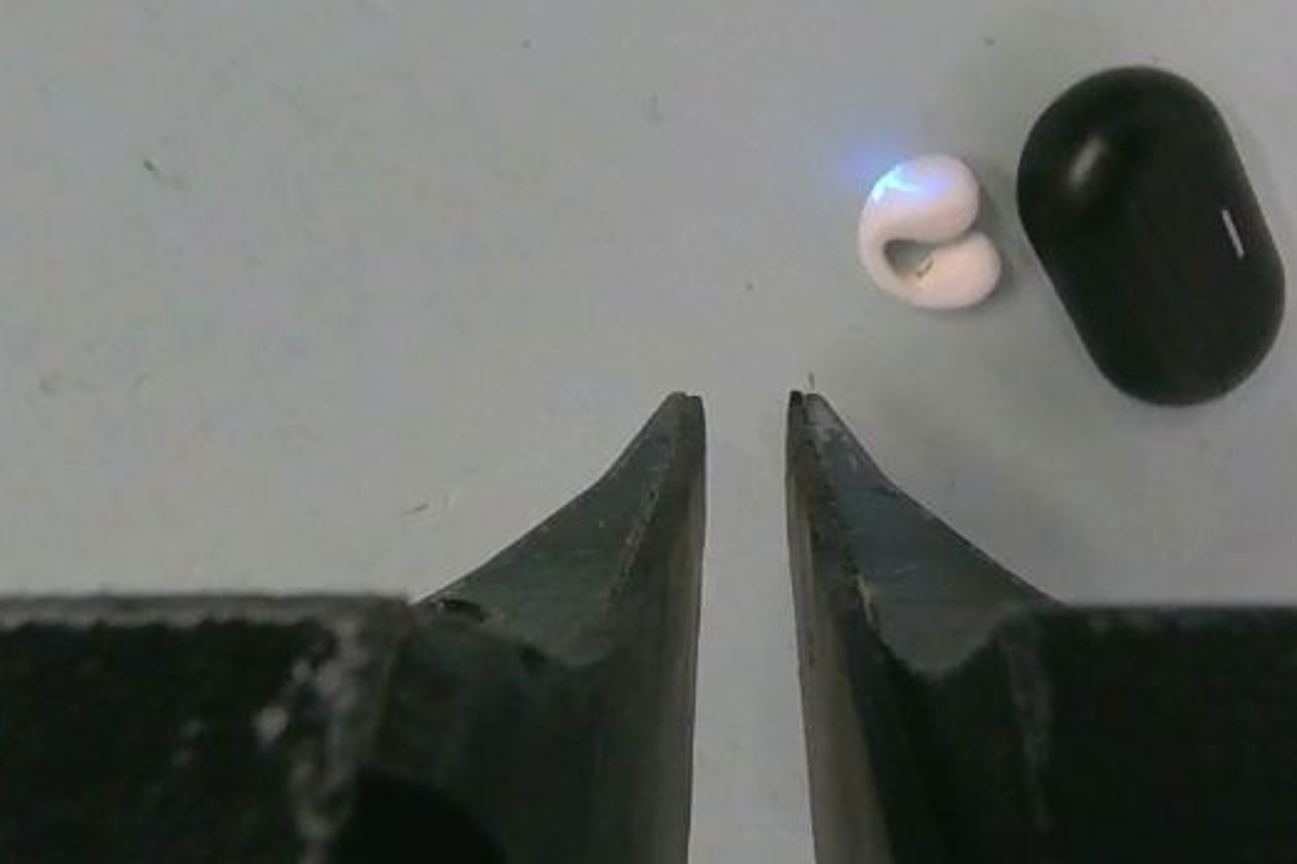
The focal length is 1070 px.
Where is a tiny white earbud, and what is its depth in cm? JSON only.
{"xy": [924, 196], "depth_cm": 18.2}
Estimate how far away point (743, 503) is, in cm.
18.9
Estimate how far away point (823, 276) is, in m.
0.184
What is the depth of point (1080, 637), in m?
0.034
